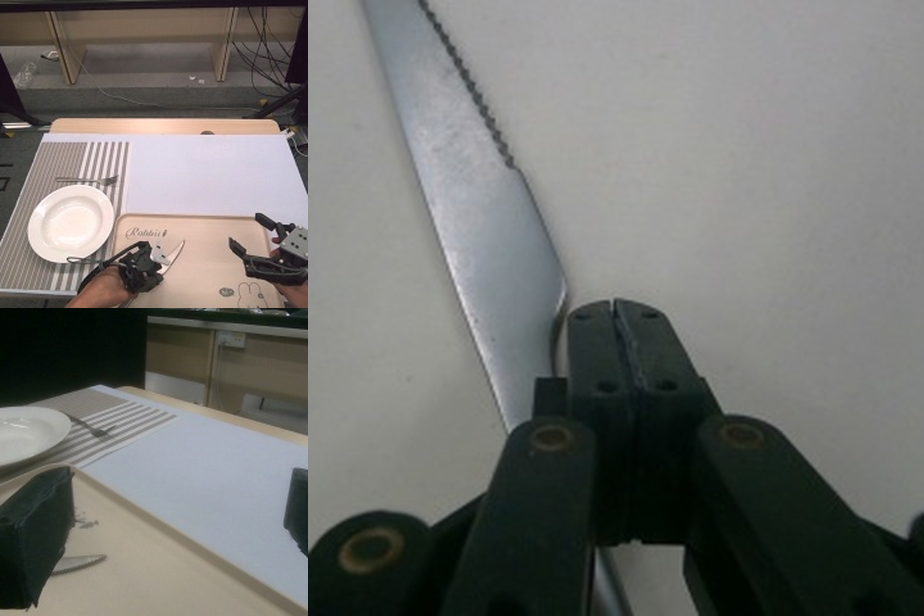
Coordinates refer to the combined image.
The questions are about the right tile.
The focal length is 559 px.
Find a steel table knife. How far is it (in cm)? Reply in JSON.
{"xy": [471, 193], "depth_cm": 11.6}
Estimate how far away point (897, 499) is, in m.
0.115
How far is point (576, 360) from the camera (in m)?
0.084
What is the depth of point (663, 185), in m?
0.120
